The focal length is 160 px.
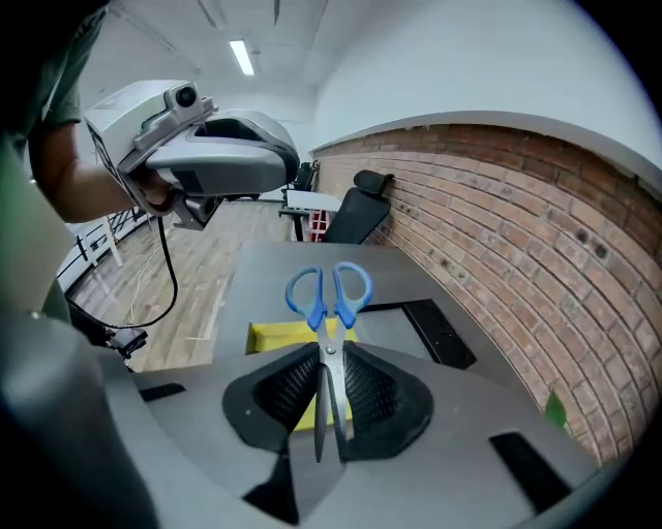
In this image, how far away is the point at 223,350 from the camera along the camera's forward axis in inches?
9.99

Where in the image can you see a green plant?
(554, 408)

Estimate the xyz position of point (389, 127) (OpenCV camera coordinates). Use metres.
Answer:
(0.331, -0.826, 0.710)

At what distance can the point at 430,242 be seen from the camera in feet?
2.112

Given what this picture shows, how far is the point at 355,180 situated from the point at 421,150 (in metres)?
0.490

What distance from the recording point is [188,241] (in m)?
1.755

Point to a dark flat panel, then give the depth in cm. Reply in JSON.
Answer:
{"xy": [440, 332], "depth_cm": 29.3}

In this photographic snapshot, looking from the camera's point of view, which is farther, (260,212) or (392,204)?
(260,212)

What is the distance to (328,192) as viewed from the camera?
2.070 metres

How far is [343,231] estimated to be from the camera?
1.053 metres

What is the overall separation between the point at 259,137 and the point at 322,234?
4.443ft

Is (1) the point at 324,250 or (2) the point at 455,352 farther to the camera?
(1) the point at 324,250

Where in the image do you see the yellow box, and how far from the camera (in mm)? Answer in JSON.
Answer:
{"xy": [274, 336], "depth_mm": 303}

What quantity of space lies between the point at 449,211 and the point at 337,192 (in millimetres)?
1421

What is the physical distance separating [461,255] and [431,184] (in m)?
0.356

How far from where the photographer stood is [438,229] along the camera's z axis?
602 millimetres

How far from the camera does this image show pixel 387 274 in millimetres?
591

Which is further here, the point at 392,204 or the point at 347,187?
the point at 347,187

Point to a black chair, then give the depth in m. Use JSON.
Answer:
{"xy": [356, 212], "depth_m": 0.992}

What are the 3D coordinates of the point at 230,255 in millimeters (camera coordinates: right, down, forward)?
(-1224, -138, 1661)

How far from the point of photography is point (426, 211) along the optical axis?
2.132ft
